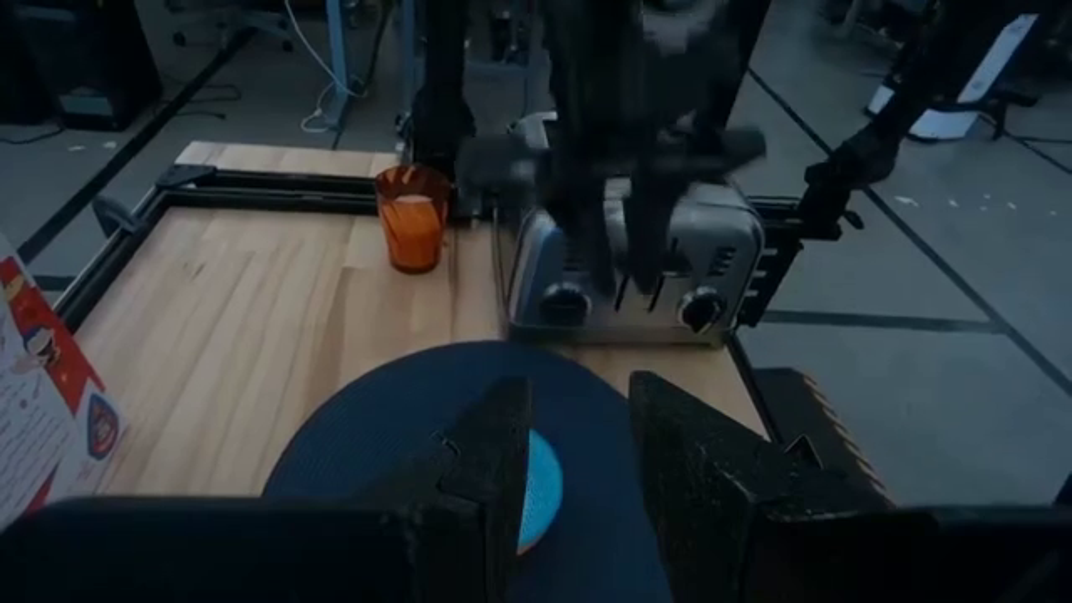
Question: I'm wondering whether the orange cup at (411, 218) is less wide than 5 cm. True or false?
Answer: False

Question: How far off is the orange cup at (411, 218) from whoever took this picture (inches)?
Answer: 25.4 in

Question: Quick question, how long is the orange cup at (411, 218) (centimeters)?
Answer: 13.8 cm

